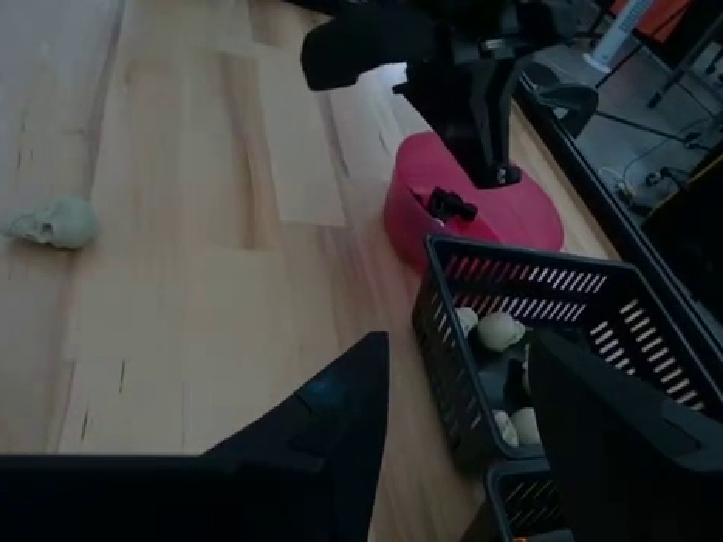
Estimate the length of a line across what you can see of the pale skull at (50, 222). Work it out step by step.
True size ≈ 1.8 cm
Endpoints: (48, 244), (53, 201)
Apparent size = √((53 − 48)² + (244 − 201)²) = 43 px
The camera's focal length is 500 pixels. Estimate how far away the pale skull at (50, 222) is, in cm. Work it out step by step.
Depth = focal length × true size ÷ apparent size = 500 × 1.8 ÷ 43 = 20.9 cm
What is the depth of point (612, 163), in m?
2.85
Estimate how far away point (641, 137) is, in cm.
341.6
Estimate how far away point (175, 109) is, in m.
0.32
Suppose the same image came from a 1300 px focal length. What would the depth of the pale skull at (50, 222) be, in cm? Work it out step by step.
Depth = focal length × true size ÷ apparent size = 1300 × 1.8 ÷ 43 = 54.4 cm
